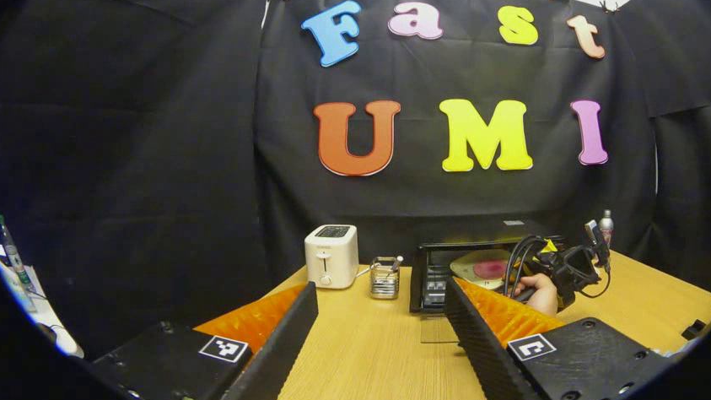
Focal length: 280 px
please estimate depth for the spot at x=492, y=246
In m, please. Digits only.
0.448
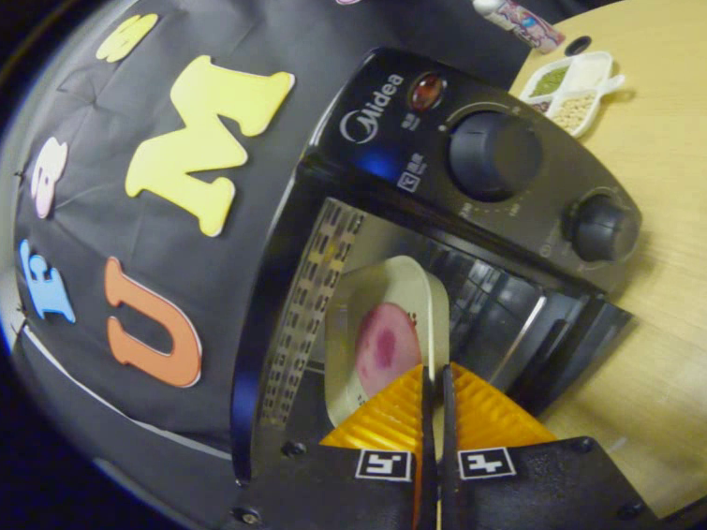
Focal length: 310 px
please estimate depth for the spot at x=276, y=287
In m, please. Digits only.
0.125
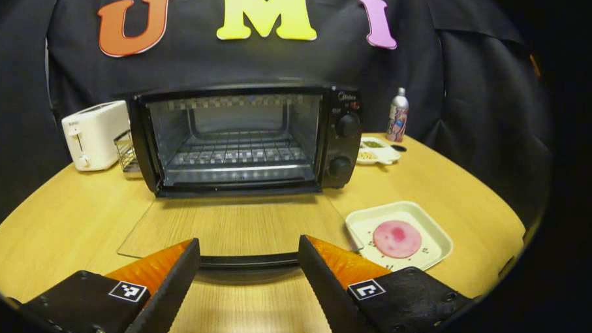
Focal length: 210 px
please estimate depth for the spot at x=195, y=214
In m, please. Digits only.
0.266
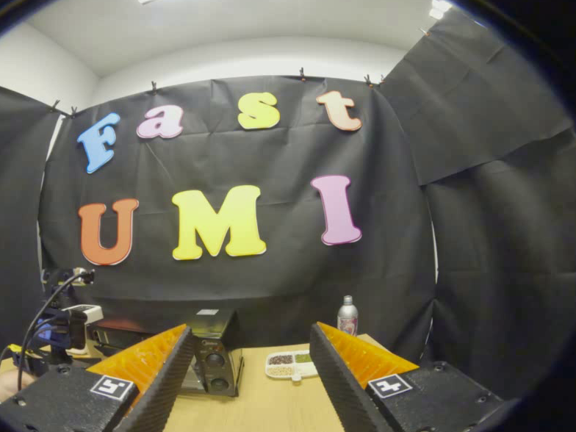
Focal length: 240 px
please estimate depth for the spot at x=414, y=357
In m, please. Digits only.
0.802
